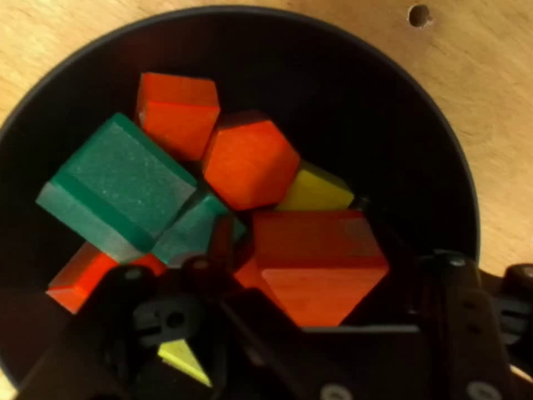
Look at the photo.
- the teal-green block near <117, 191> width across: 41 mm
